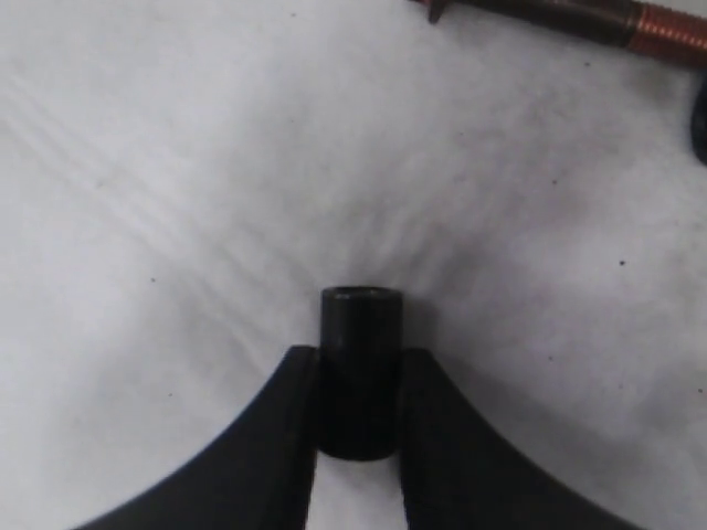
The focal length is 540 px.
Find the distance between the point at (288, 362) and the camera.
10.5 centimetres
How far from the camera would you say the short black sleeve near (360, 370) is?
10.7 centimetres
How far from the short black sleeve near (360, 370) is the point at (288, 362)?
1.4 centimetres
Tell me which of the point at (549, 64) and the point at (69, 140) is more distant from the lens.
the point at (69, 140)
Compute the depth of the point at (673, 506) in camera coordinates.
10.9 centimetres
I'm checking: the point at (172, 296) further than 26 centimetres from the camera?
no
Say the depth of the point at (225, 178).
12.6 centimetres
